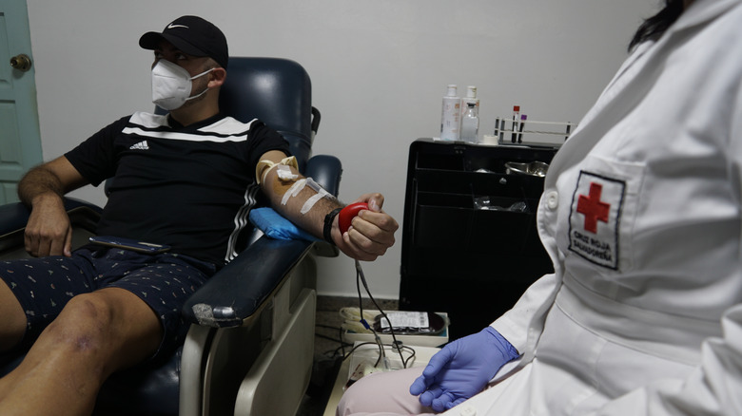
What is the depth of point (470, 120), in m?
1.815
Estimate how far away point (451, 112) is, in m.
1.782
